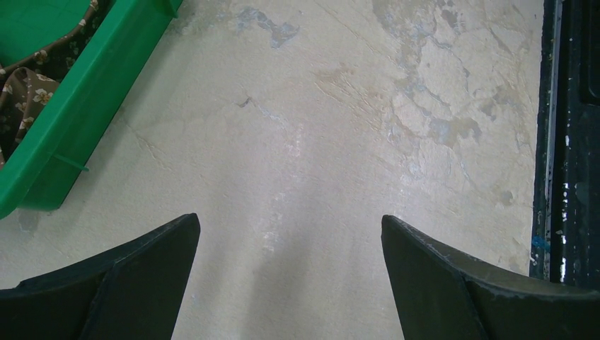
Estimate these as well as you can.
1. Does the end effector need a leftward or rightward shift to align with the green compartment organizer at column 44, row 166?
Left.
2. What is the depth gap between the gripper fingertips and the green compartment organizer at column 44, row 166, along the approach direction only in mm?
47 millimeters.
